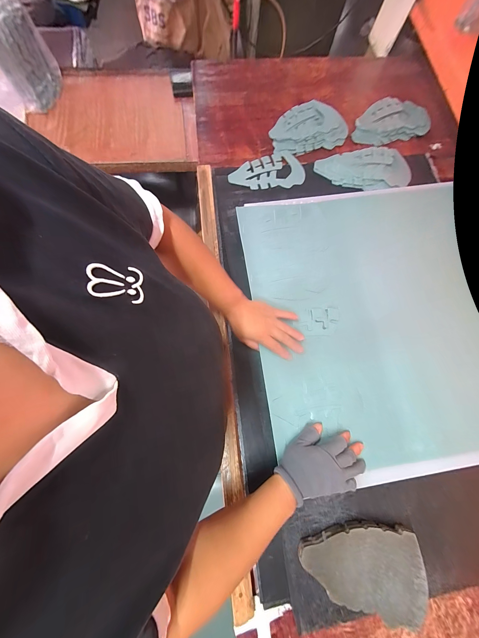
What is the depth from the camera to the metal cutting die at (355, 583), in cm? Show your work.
Opposite edges: (302, 568), (425, 568)
Physical span parallel to the image plane ≈ 19.7 cm
Apparent span = 425 - 302 = 123 px
Focal length ≈ 230 px
Depth = focal length * physical span / apparent span = 230 * 19.7 / 123 = 36.8 cm
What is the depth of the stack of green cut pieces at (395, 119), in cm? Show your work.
Opposite edges: (351, 134), (430, 119)
Physical span parallel to the image plane ≈ 22.2 cm
Apparent span = sqrt((430 - 351)^2 + (134 - 119)^2) = 80 px
Depth = focal length * physical span / apparent span = 230 * 22.2 / 80 = 63.8 cm
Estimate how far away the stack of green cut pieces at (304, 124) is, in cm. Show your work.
Opposite edges: (268, 132), (348, 132)
Physical span parallel to the image plane ≈ 21.5 cm
Apparent span = 348 - 268 = 80 px
Depth = focal length * physical span / apparent span = 230 * 21.5 / 80 = 61.8 cm
